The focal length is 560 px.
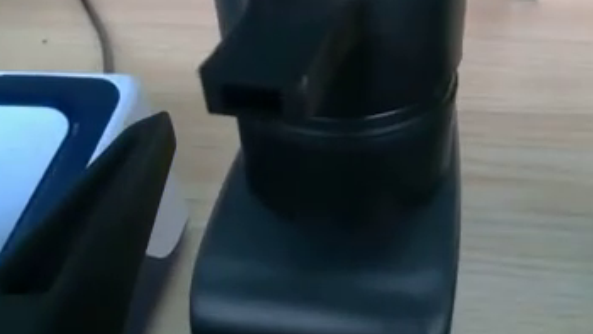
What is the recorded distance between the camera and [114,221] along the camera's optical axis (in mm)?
95

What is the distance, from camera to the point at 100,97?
0.554 ft

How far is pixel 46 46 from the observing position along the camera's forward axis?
34.3 centimetres

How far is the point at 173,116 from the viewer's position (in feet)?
0.91

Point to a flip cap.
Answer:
(341,16)

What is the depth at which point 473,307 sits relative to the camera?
0.18m

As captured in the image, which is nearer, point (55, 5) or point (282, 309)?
point (282, 309)

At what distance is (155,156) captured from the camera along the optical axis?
11.4cm

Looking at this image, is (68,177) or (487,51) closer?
(68,177)

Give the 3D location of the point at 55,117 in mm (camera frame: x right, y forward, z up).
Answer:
(-69, 166, 14)

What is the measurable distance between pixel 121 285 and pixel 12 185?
0.07 m

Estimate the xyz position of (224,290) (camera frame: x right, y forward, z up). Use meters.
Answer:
(-0.009, 0.076, -0.016)

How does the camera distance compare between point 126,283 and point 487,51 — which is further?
point 487,51

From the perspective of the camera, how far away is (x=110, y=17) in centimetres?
36.0

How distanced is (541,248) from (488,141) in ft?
0.19

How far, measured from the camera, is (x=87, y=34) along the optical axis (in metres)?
0.35

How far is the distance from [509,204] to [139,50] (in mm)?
225

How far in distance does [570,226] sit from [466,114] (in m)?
0.07
